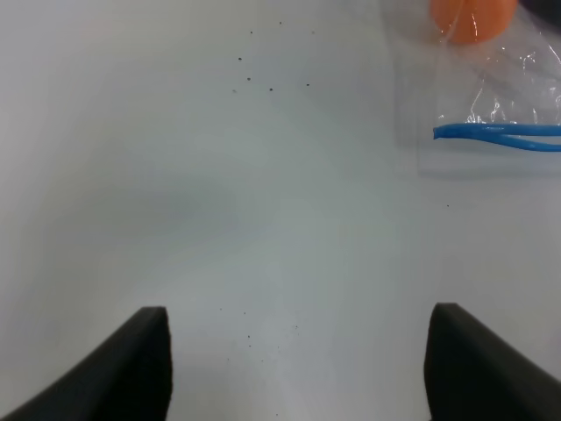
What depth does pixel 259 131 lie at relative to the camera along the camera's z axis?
0.440 meters

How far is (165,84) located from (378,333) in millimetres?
266

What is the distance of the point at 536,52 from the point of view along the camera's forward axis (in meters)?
0.485

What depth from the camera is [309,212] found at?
418mm

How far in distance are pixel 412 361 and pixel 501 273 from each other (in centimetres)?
10.0

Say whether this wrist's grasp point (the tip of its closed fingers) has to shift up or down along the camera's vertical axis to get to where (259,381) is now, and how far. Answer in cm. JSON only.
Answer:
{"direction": "down", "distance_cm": 8.7}

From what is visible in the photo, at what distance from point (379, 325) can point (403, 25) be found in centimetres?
27.1

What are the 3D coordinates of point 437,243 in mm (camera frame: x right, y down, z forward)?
(119, 23, 416)

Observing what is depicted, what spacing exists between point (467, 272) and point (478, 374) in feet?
1.086

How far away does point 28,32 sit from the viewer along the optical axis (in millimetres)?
458

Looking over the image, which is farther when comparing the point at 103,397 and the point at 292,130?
the point at 292,130

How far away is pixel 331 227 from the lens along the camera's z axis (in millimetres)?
415

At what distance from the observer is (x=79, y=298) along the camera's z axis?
38.3 centimetres

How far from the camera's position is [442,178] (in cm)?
43.5

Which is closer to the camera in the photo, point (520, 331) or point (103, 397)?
point (103, 397)

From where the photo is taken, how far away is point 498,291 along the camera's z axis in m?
0.406

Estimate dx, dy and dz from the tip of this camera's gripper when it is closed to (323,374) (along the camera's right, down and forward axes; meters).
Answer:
(0.024, 0.083, 0.252)

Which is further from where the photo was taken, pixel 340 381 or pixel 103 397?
pixel 340 381

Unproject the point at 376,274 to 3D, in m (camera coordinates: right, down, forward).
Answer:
(0.069, 0.046, 0.405)

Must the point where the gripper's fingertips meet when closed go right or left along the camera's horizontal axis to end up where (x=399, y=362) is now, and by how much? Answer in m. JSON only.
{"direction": "right", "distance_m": 0.078}

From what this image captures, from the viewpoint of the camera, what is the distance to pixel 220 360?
1.234 ft

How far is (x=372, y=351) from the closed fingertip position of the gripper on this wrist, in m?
0.276

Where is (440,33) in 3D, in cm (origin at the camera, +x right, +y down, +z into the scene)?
(14.1, -16.3, 48.6)

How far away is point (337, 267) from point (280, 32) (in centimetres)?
22.0
